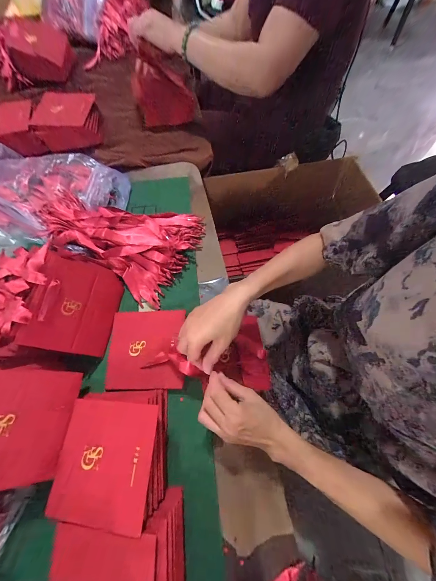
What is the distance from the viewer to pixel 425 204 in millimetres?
254

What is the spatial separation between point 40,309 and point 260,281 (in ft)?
1.104

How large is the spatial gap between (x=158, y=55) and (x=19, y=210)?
0.504 metres

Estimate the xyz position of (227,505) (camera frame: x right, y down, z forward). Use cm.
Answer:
(1.4, 32.7, 34.7)

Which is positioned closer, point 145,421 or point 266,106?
point 145,421

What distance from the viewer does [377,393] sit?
11.62 inches

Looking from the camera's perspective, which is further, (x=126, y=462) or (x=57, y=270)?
(x=57, y=270)

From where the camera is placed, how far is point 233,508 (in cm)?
34.6

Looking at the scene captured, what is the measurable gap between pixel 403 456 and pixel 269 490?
0.650 ft

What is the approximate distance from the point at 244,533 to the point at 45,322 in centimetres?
42.9

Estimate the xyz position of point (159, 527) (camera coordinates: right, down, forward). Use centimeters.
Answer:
(-7.4, 30.0, 29.0)

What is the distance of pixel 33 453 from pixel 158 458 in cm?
16.6

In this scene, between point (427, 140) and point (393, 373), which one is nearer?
point (393, 373)

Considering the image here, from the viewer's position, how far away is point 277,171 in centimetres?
71.8

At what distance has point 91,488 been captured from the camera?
11.98 inches

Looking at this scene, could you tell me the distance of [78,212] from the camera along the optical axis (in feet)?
1.561

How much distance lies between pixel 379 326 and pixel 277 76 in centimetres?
69.3

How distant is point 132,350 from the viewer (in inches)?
16.65

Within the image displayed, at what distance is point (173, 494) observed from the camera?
13.15 inches

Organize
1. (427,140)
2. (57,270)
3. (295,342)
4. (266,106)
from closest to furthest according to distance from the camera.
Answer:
1. (57,270)
2. (295,342)
3. (266,106)
4. (427,140)

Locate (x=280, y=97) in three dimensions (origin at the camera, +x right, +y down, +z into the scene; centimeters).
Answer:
(16.9, -51.8, 61.4)

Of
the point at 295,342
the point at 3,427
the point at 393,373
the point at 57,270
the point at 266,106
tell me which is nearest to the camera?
the point at 393,373

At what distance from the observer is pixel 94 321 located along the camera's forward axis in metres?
0.415
